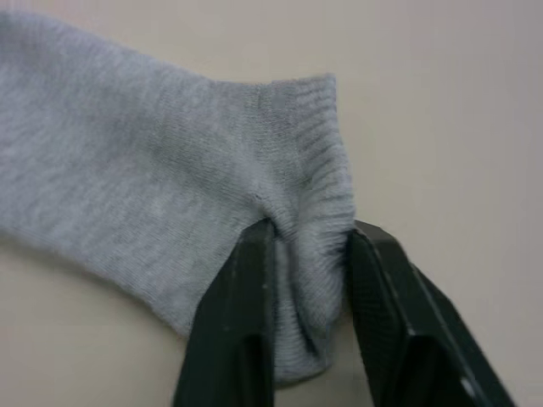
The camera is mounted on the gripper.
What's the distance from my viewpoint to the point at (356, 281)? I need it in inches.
roughly 2.9 in
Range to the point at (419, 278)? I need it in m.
roughly 0.066 m
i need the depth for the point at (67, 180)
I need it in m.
roughly 0.097 m
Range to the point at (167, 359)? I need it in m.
roughly 0.081 m
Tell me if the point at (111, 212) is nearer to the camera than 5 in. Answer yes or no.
yes
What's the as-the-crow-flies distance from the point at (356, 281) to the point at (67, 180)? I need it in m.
roughly 0.086 m
